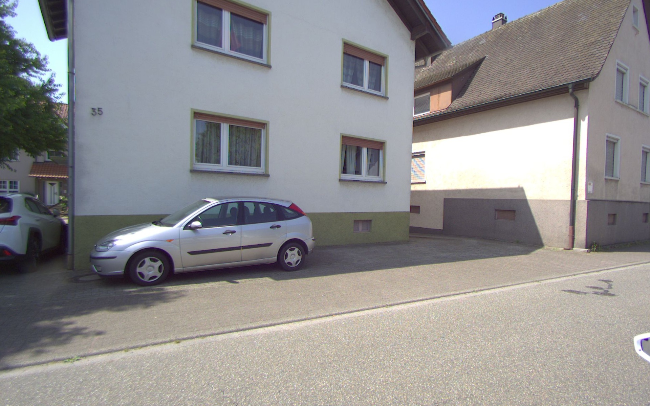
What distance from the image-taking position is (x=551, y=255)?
9.51m

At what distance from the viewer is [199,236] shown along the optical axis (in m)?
5.87

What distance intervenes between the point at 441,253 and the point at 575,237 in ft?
17.9

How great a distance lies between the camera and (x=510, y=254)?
930 centimetres

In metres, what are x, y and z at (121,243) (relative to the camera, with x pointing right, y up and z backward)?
(-3.30, -0.59, -5.34)

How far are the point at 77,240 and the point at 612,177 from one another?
1677cm

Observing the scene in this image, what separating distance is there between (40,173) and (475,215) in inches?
1338

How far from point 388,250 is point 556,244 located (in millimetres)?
6503

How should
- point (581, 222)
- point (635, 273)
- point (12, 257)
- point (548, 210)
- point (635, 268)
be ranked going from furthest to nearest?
point (548, 210)
point (581, 222)
point (635, 268)
point (635, 273)
point (12, 257)

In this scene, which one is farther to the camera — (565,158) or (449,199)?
(449,199)

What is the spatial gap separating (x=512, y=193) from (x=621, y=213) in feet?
14.3

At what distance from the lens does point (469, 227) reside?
14.3m

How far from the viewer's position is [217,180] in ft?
26.7

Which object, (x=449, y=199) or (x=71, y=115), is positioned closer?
(x=71, y=115)

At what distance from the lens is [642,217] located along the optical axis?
14.5 m

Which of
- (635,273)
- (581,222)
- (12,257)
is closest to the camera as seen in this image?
(12,257)

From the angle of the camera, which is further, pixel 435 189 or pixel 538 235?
pixel 435 189

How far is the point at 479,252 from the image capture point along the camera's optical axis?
9.39 meters

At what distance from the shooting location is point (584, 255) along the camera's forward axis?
9.76 m

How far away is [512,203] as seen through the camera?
1284 centimetres

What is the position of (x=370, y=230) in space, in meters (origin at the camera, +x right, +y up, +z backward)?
(1.45, -0.81, -11.14)

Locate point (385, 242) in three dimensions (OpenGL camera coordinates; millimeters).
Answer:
(1882, -1166, -10821)

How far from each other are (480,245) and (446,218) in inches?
175
